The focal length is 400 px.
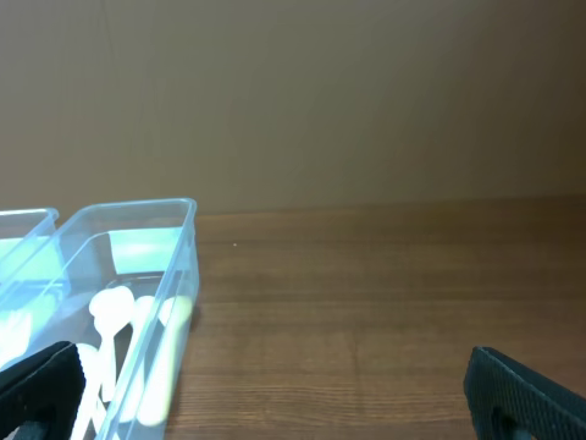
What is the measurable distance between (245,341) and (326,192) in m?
0.315

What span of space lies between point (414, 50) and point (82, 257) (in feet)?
1.600

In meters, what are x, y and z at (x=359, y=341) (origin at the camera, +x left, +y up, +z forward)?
(-0.060, -0.111, 0.365)

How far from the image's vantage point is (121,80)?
0.540 m

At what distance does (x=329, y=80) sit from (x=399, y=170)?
0.175m

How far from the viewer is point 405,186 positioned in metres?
0.624

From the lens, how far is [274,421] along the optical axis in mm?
292

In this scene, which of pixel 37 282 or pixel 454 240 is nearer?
pixel 37 282

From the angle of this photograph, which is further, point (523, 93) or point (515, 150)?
point (515, 150)

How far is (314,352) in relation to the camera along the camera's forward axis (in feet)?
1.161

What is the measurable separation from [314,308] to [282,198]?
0.836 feet

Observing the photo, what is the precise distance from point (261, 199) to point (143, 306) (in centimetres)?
28.0

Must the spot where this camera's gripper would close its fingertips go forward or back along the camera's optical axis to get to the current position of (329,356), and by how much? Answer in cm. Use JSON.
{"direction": "forward", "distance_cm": 25.4}

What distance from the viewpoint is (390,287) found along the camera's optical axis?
0.438m

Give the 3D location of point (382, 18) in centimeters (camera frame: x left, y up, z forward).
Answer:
(-11.6, 26.0, 51.6)

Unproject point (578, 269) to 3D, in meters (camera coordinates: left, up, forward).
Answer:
(-0.319, -0.055, 0.456)

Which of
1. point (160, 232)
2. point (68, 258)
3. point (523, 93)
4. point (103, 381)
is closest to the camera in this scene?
point (103, 381)

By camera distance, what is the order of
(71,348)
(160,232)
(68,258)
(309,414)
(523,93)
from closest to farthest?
(71,348), (309,414), (68,258), (160,232), (523,93)

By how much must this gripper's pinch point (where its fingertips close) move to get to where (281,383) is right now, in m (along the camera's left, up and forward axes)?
(0.005, -0.099, 0.229)

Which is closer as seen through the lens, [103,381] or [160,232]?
[103,381]

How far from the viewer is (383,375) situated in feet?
1.076

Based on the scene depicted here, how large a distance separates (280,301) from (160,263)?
15.2 cm

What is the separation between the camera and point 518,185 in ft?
2.059

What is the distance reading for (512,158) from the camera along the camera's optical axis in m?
0.607

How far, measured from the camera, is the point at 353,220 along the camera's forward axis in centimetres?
59.0

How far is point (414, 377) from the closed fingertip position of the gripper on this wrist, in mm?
270

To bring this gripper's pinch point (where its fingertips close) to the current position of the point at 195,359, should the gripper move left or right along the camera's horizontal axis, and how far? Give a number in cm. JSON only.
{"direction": "left", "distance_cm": 8.2}
